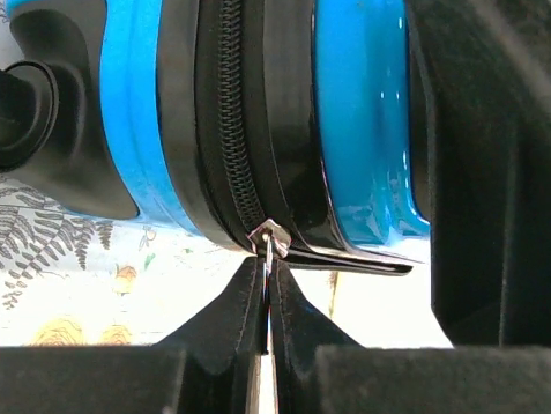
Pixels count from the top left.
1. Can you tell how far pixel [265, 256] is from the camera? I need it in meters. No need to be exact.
0.14
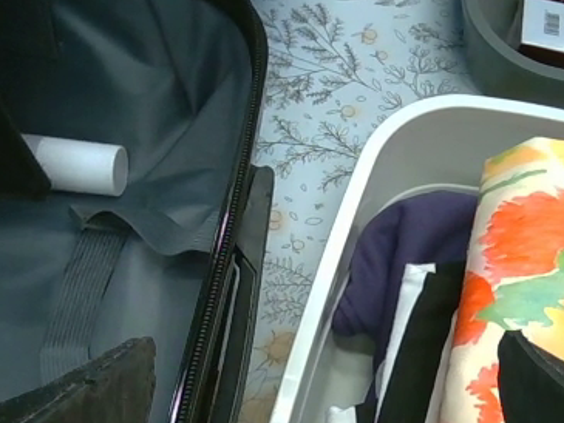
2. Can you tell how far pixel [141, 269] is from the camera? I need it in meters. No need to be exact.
0.30
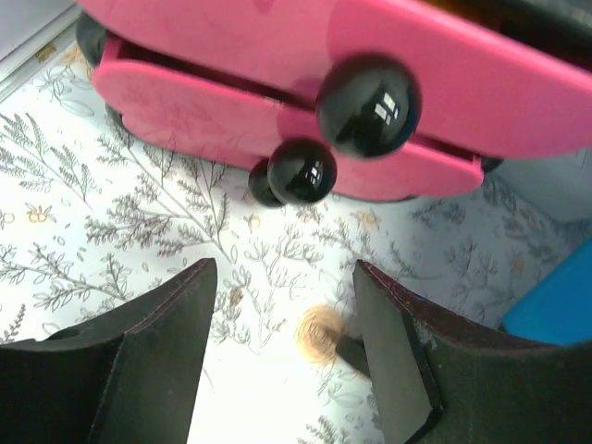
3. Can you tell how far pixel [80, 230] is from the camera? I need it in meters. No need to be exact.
0.22
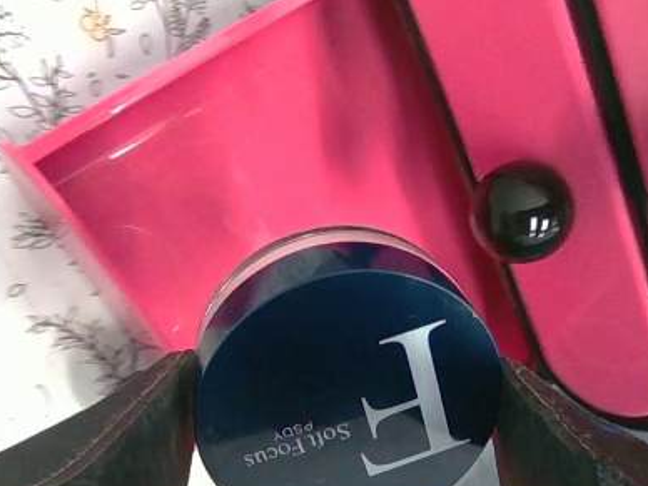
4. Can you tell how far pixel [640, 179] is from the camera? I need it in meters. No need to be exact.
0.18
